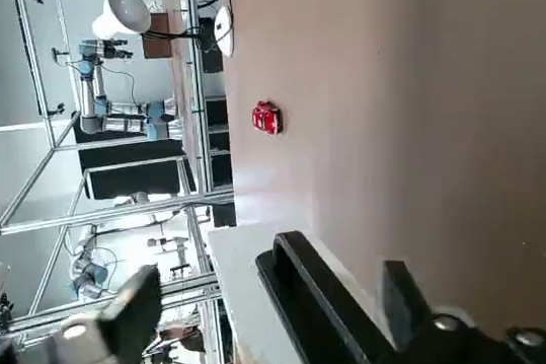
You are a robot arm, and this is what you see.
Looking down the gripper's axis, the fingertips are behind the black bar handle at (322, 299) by 1.9 centimetres.
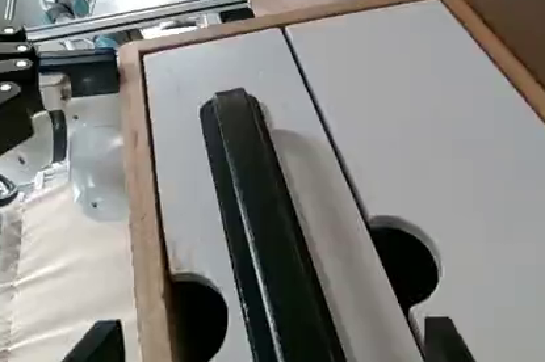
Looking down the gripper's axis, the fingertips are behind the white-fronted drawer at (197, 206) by 6.1 centimetres.
